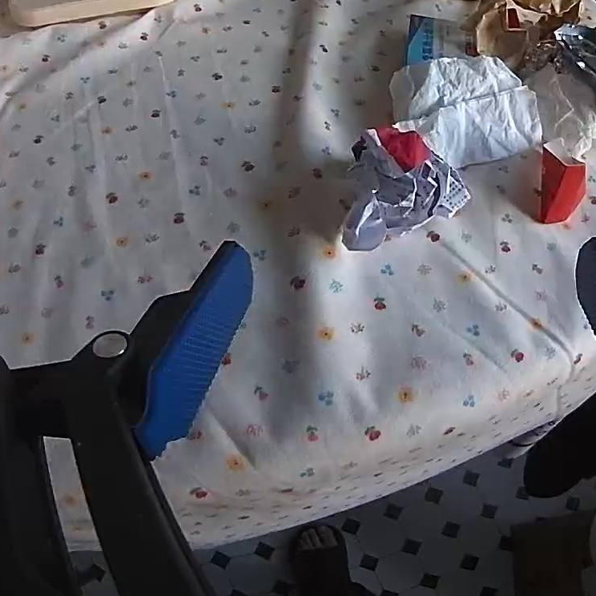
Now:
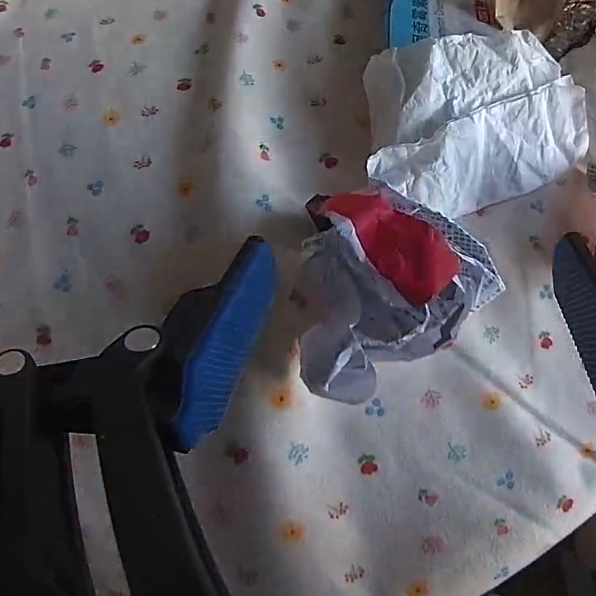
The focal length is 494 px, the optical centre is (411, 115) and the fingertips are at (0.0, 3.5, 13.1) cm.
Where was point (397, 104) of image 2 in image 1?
[409, 98]
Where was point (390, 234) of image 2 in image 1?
[394, 137]
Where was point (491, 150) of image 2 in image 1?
[469, 128]
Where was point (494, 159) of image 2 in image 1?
[472, 134]
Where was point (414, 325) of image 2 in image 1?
[408, 193]
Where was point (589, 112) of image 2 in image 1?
[541, 109]
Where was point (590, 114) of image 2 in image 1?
[542, 111]
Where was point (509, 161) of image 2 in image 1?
[482, 137]
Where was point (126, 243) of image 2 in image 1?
[239, 170]
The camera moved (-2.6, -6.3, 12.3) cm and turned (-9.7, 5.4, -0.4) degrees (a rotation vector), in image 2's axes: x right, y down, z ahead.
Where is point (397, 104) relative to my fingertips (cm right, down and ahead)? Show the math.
In image 1: (409, 98)
Lens distortion: small
With the camera's turn undone = (409, 98) rotated by (9.7, -5.4, 0.4) degrees = (362, 12)
Shift in y = 12 - 104 = -92 px
Pixels from centre = 12 - 115 = -103 px
Depth = (focal length × move down - pixels from centre × move ahead) / shift = (494 × (-6.3) - (-103) × 12.3) / (-92) = (-3112.2 - (-1266.9)) / (-92) = -1845.3 / (-92) = 20.1 cm
Right of the camera = (x - centre x) × depth / focal length = (397 - 411) × 20.1 / 494 = -0.6 cm
Down from the camera = (y - centre y) × depth / focal length = (104 - 115) × 20.1 / 494 = -0.4 cm
Offset = (right, down, depth) - fingertips = (-0.6, -0.4, 20.1) - (0.0, 3.5, 13.1) = (-0.6, -3.9, 7.0) cm
Between the fingers? no
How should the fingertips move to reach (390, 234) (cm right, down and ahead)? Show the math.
In image 1: (394, 137)
Lens distortion: small
With the camera's turn undone = (394, 137) rotated by (9.7, -5.4, 0.4) degrees = (347, 53)
Shift in y = 53 - 234 = -181 px
Pixels from centre = 53 - 115 = -62 px
Depth = (focal length × move down - pixels from centre × move ahead) / shift = (494 × (-6.3) - (-62) × 12.3) / (-181) = (-3112.2 - (-762.6)) / (-181) = -2349.6 / (-181) = 13.0 cm
Right of the camera = (x - centre x) × depth / focal length = (390 - 411) × 13.0 / 494 = -0.6 cm
Down from the camera = (y - centre y) × depth / focal length = (234 - 115) × 13.0 / 494 = 3.1 cm
Offset = (right, down, depth) - fingertips = (-0.6, 3.1, 13.0) - (0.0, 3.5, 13.1) = (-0.6, -0.4, -0.1) cm
Between the fingers? yes
